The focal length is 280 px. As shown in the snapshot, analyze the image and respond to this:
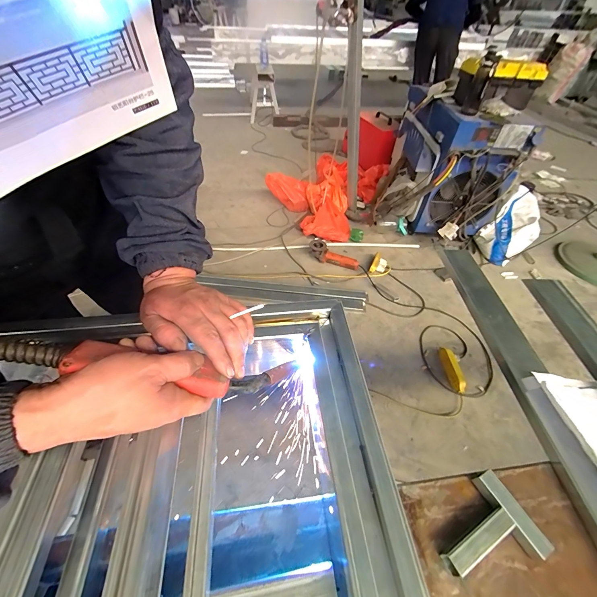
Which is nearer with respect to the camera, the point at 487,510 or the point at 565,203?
the point at 487,510

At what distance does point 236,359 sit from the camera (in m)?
0.319

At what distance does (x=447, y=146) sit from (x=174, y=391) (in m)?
1.642

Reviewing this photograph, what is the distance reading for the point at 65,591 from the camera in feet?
0.769

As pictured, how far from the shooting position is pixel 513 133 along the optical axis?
4.243 feet

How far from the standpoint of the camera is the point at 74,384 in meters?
0.222

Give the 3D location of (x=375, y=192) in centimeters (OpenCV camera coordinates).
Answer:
(54.6, -74.5, 200.1)

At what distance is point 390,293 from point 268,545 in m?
1.305

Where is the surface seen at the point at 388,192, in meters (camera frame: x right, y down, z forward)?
(0.574, -0.682, 1.817)

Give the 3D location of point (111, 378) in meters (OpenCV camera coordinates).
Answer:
(-0.153, 0.065, 0.231)

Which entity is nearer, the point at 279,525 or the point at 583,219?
the point at 279,525

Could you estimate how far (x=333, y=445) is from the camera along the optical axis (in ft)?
0.923

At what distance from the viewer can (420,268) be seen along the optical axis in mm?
1604

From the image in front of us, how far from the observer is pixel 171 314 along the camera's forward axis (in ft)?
1.024

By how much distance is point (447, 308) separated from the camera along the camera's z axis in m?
1.403

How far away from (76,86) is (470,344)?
1482 millimetres

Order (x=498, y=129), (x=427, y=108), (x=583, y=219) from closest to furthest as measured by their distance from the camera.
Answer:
(x=498, y=129), (x=427, y=108), (x=583, y=219)

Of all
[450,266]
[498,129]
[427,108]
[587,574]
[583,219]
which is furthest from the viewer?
[583,219]

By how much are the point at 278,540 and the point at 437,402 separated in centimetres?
96.0

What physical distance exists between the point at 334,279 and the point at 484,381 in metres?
0.803

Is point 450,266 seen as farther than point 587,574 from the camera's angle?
Yes

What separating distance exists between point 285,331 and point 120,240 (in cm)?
22.7

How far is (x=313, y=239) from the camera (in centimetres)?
170.5
